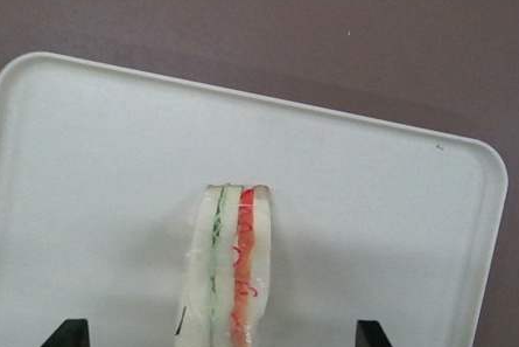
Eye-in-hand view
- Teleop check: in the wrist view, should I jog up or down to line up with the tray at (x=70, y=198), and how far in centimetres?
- up 1.4cm
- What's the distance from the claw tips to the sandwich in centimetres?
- 14.2cm
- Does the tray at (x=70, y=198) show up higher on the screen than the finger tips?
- yes
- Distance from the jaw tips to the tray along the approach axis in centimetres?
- 16.2cm
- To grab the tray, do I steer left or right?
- left
